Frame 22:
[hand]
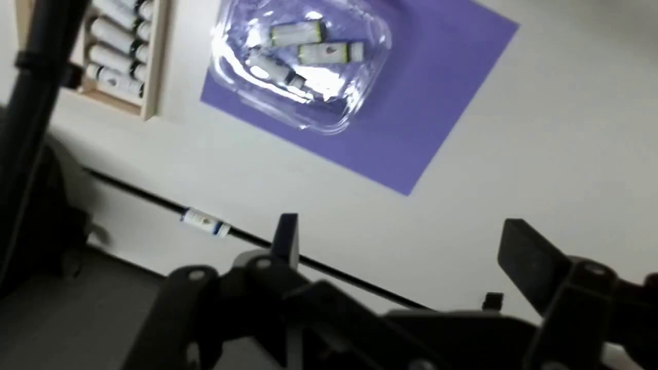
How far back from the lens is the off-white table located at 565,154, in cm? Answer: Close to 49.7 centimetres.
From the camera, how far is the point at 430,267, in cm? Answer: About 62.4 centimetres.
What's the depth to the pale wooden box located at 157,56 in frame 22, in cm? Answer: Close to 49.2 centimetres.
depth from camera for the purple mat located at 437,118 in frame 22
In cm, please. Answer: Maybe 49.6 centimetres.
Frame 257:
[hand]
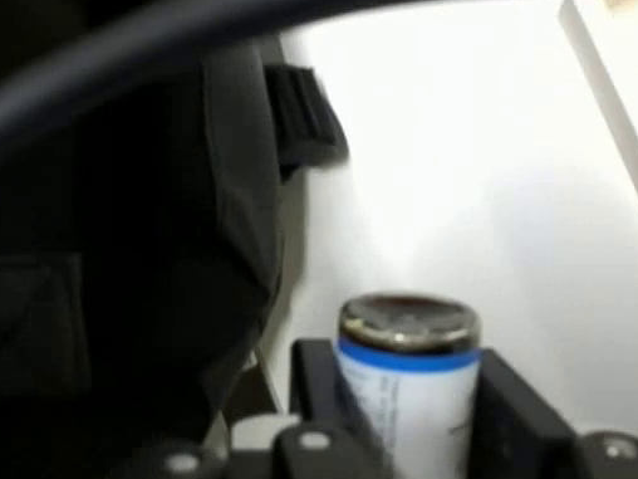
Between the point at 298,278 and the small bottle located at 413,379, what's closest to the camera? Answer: I'd say the small bottle located at 413,379.
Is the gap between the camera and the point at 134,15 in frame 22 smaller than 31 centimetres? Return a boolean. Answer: false
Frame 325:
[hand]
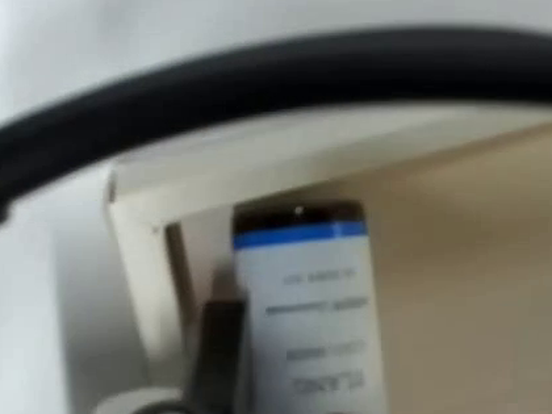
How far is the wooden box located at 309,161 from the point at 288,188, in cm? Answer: They're about 0.6 centimetres apart.
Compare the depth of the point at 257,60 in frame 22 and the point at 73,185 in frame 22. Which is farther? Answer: It's the point at 73,185 in frame 22.
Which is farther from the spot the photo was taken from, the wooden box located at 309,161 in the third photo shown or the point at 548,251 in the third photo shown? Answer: I'd go with the point at 548,251 in the third photo shown.
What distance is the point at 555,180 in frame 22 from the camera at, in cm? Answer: Roughly 51.7 centimetres from the viewpoint.
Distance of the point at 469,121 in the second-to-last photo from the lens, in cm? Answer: Estimated at 31.7 centimetres.
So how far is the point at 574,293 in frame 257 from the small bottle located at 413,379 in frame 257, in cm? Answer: Around 16.4 centimetres.
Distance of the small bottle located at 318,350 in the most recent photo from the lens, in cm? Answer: I'd estimate 16.7 centimetres.
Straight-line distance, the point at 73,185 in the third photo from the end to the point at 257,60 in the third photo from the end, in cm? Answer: Close to 40.2 centimetres.
